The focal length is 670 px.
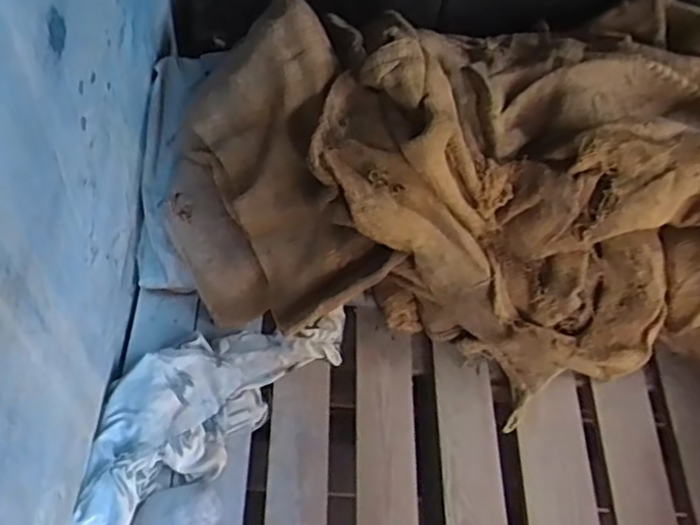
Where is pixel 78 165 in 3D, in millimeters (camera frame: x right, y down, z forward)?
(-292, -104, 705)

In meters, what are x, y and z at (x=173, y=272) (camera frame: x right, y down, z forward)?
(-0.261, 0.015, 0.974)

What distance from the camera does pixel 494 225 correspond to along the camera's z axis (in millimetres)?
899

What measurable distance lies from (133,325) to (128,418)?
174 mm

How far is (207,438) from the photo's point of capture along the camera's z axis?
2.896ft

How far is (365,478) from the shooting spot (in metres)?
0.909

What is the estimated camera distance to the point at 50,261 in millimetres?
638

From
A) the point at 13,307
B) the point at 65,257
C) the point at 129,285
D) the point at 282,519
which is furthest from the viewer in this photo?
the point at 129,285

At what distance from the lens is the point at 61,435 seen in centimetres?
71.9

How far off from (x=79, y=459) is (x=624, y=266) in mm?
726

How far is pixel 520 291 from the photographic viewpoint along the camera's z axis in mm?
934

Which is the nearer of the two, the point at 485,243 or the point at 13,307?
the point at 13,307

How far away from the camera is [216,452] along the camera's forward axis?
87.9cm

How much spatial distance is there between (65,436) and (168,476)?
0.178m

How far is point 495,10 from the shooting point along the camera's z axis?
42.46 inches

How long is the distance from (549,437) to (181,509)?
1.658 ft

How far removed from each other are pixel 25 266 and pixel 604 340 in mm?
721

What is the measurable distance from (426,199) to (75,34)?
1.487 feet

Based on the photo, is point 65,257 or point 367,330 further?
point 367,330

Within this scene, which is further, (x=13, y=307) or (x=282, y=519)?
(x=282, y=519)

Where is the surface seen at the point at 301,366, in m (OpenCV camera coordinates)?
(-0.071, 0.150, 0.962)

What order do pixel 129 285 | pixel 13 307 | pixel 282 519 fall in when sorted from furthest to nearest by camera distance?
pixel 129 285 → pixel 282 519 → pixel 13 307

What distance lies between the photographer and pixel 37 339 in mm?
620
